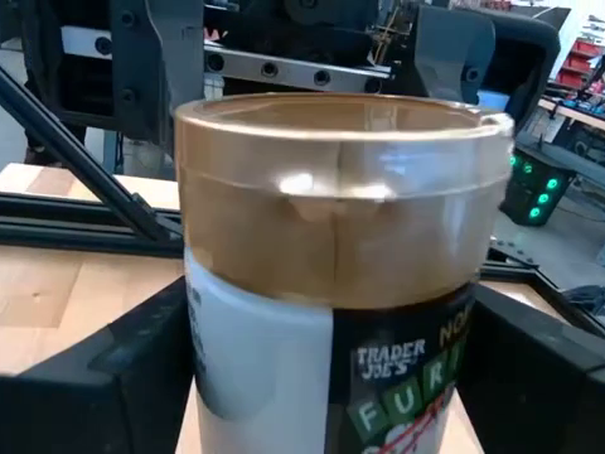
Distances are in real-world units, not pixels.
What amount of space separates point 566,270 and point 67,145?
297.9 centimetres

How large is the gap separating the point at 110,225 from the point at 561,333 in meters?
0.456

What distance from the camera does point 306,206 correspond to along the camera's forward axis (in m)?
0.059

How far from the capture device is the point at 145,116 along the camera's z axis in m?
0.136

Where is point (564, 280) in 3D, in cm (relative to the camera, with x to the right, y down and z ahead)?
(154.9, 31.8, 253.6)

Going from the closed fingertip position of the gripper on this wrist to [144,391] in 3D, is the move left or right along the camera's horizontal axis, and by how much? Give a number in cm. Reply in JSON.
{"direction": "left", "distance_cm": 2.9}

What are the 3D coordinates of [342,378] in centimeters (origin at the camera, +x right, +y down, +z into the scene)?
(0.7, 2.6, 7.0)

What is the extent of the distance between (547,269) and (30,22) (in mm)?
2976

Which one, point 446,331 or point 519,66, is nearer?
point 446,331

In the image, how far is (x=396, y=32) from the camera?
0.149 m

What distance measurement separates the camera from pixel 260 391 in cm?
7.4

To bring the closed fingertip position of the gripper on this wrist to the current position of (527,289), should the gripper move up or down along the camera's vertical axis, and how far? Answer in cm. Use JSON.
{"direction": "down", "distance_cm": 6.7}

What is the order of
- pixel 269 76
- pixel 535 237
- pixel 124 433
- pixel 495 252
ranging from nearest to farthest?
pixel 124 433 → pixel 269 76 → pixel 495 252 → pixel 535 237

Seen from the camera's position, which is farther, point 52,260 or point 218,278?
point 52,260

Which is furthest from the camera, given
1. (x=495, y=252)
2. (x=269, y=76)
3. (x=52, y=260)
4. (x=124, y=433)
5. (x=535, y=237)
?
(x=535, y=237)

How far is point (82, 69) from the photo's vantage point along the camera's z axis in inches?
5.62

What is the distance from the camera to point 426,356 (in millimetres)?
72

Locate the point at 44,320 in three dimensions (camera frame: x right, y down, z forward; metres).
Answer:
(-0.214, 0.078, 0.323)

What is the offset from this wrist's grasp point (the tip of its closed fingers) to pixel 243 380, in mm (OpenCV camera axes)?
(-13, 10, -36)

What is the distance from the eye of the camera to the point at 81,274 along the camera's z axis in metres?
0.382

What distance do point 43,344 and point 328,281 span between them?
32.6 centimetres

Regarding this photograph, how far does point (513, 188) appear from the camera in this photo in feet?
10.725

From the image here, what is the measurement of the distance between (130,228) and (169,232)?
4.1 centimetres

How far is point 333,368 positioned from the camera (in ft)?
0.228

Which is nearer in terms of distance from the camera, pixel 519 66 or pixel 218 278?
pixel 218 278

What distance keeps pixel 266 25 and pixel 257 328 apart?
11.9 cm

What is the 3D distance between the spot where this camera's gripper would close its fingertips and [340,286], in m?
0.046
